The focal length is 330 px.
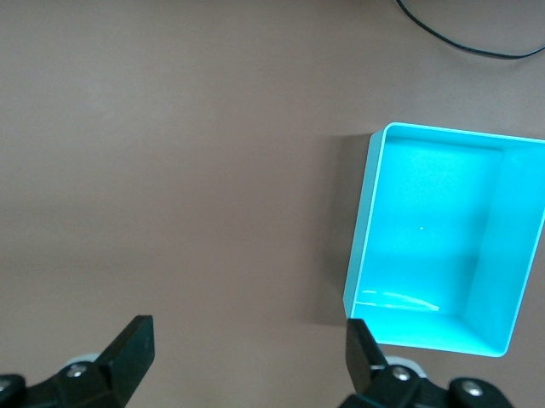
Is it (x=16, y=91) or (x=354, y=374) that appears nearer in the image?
(x=354, y=374)

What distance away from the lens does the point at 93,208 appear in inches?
22.22

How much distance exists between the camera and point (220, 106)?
0.53 metres

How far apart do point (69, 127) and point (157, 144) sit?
0.15 metres

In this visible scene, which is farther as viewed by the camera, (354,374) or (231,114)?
(231,114)

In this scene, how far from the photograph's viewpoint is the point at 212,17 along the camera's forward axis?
505mm

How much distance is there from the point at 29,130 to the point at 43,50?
0.428 feet

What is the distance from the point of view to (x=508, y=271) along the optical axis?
0.50 meters

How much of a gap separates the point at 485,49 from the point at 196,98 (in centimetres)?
45.9

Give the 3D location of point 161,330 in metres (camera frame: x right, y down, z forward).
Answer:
(-0.209, 0.231, 0.605)

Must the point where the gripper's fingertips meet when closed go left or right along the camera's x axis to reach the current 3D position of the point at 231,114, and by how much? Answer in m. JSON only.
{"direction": "left", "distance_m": 0.059}

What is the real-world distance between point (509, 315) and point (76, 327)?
0.73 m

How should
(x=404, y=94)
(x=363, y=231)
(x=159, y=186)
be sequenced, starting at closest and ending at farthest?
(x=363, y=231) → (x=404, y=94) → (x=159, y=186)

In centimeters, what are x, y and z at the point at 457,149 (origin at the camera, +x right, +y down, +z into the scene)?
(29.9, -9.2, 53.4)

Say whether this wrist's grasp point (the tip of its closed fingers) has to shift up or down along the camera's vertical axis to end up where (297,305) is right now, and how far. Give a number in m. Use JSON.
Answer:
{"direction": "down", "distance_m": 0.120}

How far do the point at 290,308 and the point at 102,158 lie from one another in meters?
0.42

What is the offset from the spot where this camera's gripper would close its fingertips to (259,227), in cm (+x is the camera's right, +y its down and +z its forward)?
(-1.5, -2.2, 40.1)

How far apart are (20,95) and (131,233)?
28.4cm

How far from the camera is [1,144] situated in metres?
0.55

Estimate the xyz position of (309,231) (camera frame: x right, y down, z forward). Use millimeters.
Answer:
(60, 45, 565)

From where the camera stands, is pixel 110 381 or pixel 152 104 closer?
pixel 110 381

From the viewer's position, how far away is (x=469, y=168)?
0.54 m

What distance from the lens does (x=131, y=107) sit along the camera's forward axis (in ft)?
1.75

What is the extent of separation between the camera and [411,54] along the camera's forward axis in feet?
1.67

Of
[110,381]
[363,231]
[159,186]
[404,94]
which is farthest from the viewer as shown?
[159,186]

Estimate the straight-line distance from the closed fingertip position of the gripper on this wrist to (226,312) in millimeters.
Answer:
459

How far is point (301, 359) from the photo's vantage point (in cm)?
61.1
